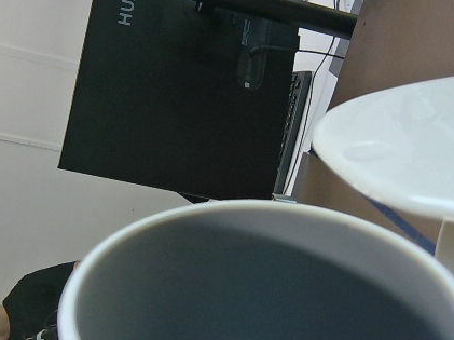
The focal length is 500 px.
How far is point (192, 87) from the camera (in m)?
0.73
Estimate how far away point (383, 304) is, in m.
0.13
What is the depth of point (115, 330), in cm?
12.2
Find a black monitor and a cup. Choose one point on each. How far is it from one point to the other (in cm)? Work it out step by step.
Black monitor: at (170, 114), depth ≈ 72.1 cm
Cup: at (225, 316), depth ≈ 14.6 cm
Difference in the image plane ≈ 13.6 cm
Depth difference = 72.1 − 14.6 = 57.5 cm
Straight-line distance = √(difference in the image plane² + depth difference²) = √(13.6² + 57.5²) = 59.1 cm
